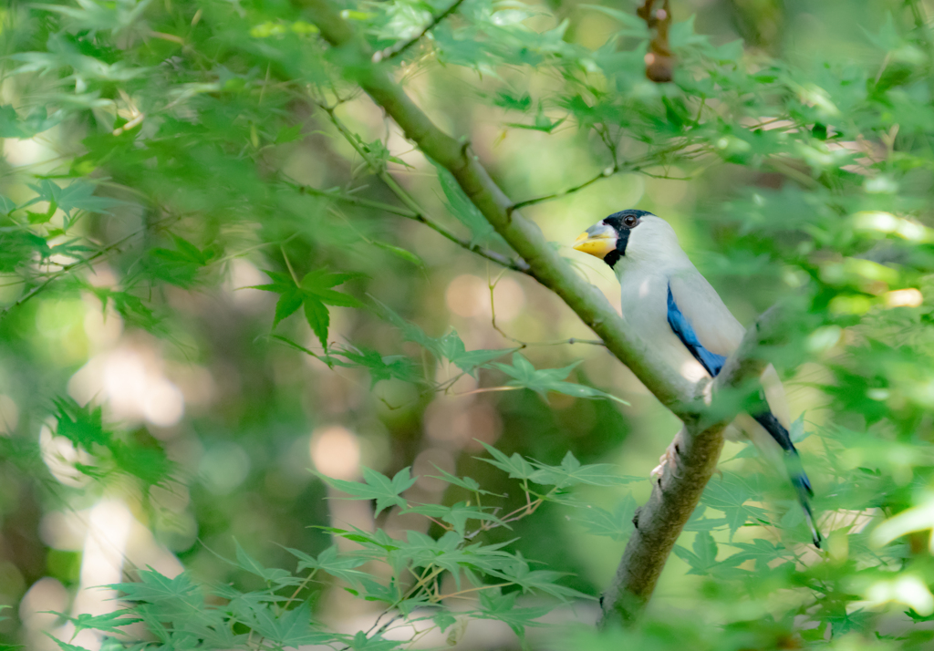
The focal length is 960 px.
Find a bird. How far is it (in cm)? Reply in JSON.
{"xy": [690, 327], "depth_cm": 60.1}
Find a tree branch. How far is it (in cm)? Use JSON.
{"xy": [681, 484], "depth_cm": 45.7}
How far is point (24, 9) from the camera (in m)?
0.456
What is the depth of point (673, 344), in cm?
60.4
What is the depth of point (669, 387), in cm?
45.1
